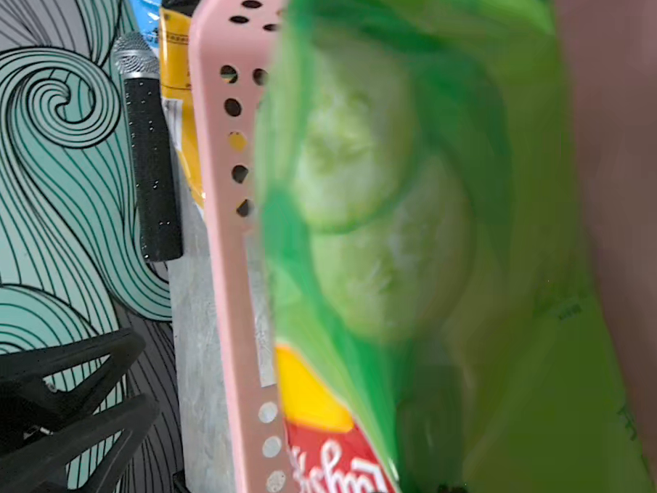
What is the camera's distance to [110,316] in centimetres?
68.1

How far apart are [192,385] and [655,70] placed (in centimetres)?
56.8

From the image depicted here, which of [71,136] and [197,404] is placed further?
[71,136]

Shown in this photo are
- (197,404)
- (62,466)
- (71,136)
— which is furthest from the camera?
(71,136)

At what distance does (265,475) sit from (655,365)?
176 mm

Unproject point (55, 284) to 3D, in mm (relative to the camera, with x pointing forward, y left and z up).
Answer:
(653, 322, -42)

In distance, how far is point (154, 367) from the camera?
0.704 metres

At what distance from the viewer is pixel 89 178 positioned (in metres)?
0.669

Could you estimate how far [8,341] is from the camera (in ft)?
2.074

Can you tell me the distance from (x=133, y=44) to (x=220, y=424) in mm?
377

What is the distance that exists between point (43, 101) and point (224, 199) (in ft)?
1.712

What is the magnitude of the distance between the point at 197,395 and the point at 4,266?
0.263 m

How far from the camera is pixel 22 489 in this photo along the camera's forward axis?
256 millimetres

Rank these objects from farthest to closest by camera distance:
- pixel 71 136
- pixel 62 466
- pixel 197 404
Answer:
1. pixel 71 136
2. pixel 197 404
3. pixel 62 466

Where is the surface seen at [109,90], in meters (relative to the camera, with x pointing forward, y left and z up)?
(0.680, 0.275, 0.189)

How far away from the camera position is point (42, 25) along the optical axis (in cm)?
64.5

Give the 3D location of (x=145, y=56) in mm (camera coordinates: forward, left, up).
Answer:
(547, 186, 187)

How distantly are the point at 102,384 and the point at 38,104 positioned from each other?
1.474 feet

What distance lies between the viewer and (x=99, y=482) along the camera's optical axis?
282mm

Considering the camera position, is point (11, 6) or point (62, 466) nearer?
point (62, 466)

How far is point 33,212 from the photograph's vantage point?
0.642 metres

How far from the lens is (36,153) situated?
0.644 metres
